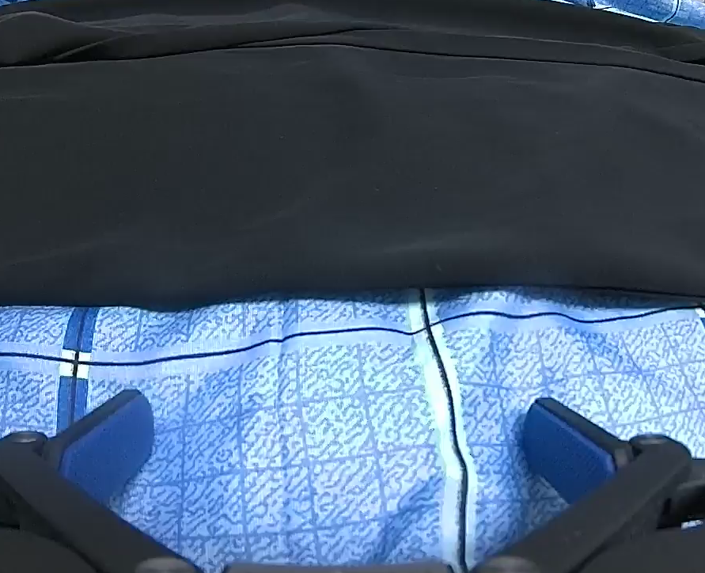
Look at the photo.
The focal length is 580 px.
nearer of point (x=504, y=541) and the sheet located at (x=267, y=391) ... Point (x=504, y=541)
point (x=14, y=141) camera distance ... 9.0 inches
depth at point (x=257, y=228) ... 7.6 inches
